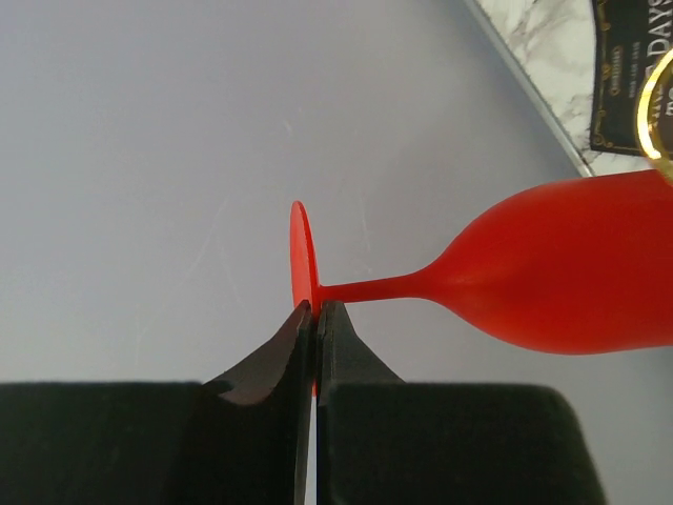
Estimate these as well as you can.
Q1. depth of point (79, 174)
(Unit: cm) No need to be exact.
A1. 34 centimetres, roughly.

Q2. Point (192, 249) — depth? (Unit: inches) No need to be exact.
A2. 14 inches from the camera.

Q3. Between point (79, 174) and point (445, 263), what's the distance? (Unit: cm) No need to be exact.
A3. 32 centimetres or so.

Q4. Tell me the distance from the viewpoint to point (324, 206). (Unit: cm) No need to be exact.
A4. Depth: 38 centimetres.

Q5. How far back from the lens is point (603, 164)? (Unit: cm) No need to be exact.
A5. Estimated at 40 centimetres.

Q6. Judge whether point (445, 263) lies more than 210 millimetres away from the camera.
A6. no

